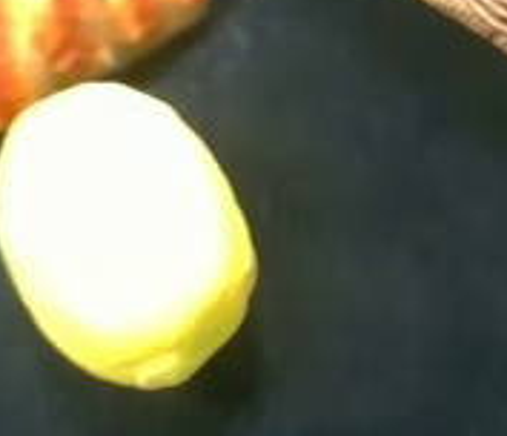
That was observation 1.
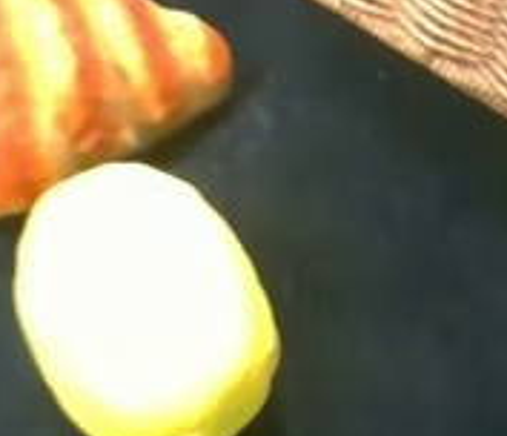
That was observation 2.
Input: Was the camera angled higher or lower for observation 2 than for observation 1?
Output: higher
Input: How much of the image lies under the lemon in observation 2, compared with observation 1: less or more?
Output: less
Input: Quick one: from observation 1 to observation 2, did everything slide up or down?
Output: down
